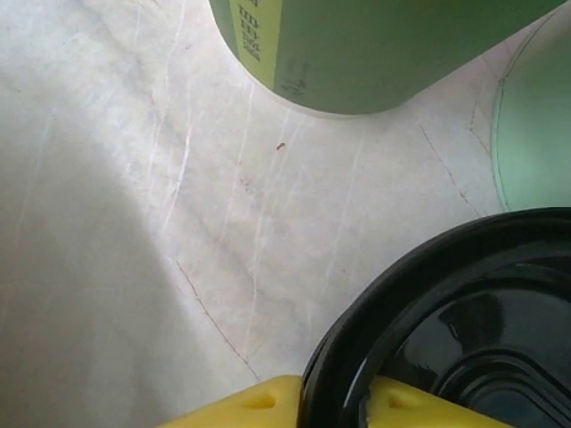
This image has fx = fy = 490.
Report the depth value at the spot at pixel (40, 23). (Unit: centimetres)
I'd estimate 13.0 cm.

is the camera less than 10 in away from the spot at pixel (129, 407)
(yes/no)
Yes

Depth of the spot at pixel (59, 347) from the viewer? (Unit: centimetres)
Around 12.2 cm.

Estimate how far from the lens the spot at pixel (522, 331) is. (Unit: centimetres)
The depth is 10.7 cm.

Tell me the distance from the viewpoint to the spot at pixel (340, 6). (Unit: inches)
The spot at pixel (340, 6) sits about 2.5 in away.

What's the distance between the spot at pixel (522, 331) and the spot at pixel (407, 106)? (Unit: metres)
Best guess: 0.067 m.

